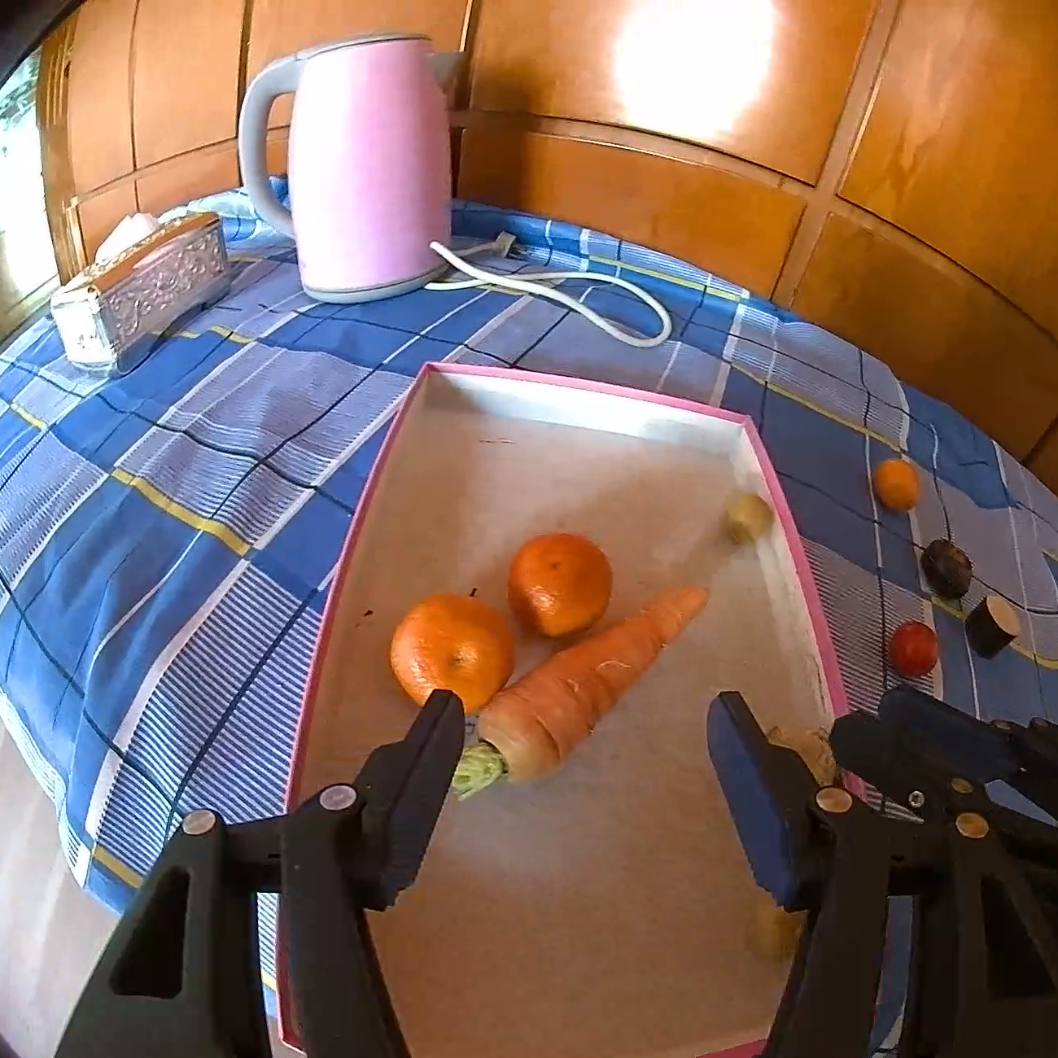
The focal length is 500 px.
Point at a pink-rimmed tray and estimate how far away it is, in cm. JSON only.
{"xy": [776, 497], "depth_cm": 24.0}
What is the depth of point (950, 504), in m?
0.340
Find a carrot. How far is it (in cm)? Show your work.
Location: (589, 680)
Endpoints: (549, 659), (604, 714)
Size in the image = √((604 - 549)² + (714 - 659)²) = 78 px
True size ≈ 2.6 cm
Depth = focal length × true size / size in the image = 500 × 2.6 / 78 = 16.7 cm
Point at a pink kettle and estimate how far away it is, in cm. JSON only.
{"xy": [365, 163], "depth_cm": 26.3}
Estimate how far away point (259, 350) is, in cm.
29.7
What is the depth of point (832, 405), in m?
0.373
